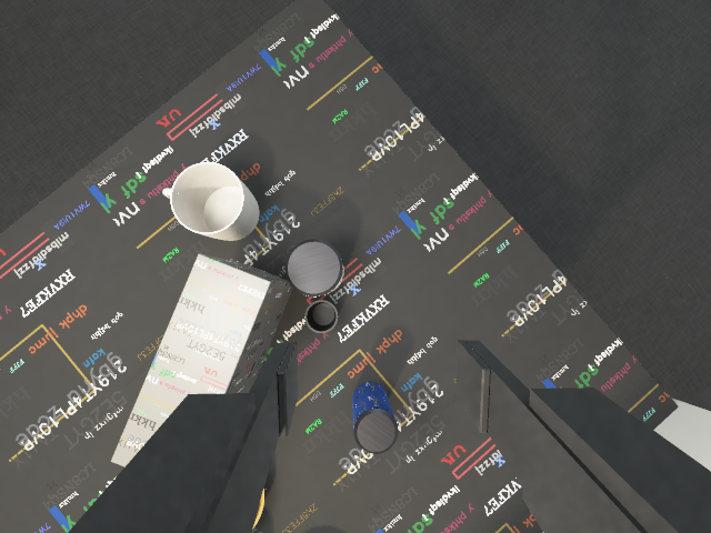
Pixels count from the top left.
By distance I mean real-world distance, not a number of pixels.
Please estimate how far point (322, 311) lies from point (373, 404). 17.1 centimetres
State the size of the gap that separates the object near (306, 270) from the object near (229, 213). 8.2 centimetres
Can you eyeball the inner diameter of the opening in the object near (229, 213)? 9.1 centimetres
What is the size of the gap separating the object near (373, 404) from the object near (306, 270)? 14.6 centimetres
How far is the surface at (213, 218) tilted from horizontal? 0 degrees
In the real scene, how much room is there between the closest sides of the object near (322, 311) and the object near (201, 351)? 3.6 centimetres
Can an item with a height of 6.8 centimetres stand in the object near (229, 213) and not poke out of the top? Yes
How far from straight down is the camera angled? 3 degrees
